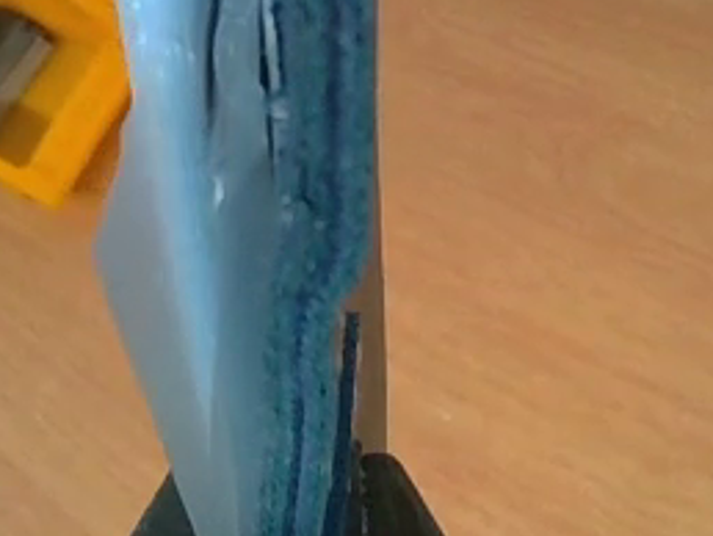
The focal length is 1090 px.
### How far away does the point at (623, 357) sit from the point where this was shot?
around 0.481m

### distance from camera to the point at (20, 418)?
around 0.596m

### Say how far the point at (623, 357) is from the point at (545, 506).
around 0.071m

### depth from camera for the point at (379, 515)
around 0.080m

